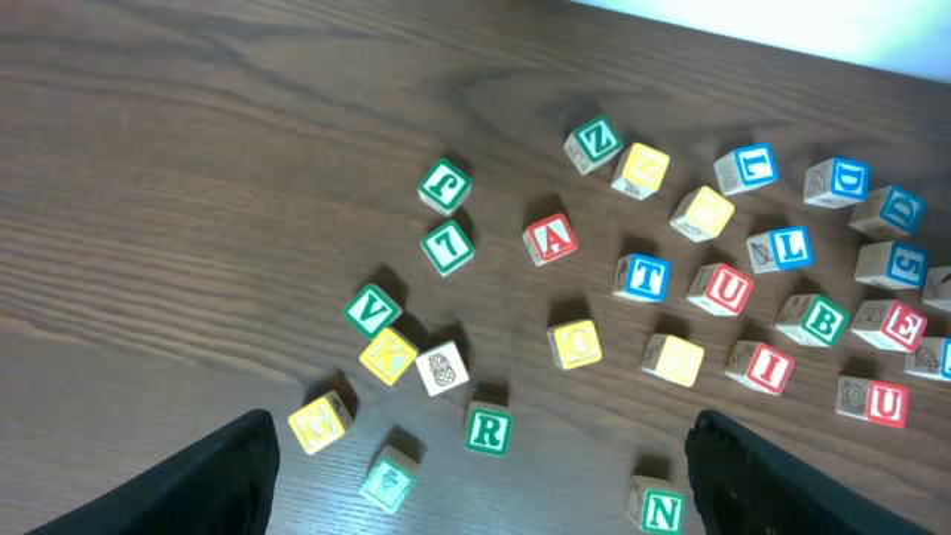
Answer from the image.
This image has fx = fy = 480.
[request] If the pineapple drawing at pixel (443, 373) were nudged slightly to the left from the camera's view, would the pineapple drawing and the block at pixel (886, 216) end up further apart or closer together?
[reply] Further apart.
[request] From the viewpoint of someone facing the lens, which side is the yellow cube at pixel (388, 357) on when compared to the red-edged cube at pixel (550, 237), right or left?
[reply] Right.
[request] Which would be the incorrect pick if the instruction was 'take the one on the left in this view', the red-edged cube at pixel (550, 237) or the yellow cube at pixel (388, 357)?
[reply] The red-edged cube.
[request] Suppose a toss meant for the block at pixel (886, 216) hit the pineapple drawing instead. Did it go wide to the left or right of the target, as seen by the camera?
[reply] Left.
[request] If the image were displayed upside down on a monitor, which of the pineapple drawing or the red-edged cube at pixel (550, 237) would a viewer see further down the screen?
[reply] The red-edged cube.
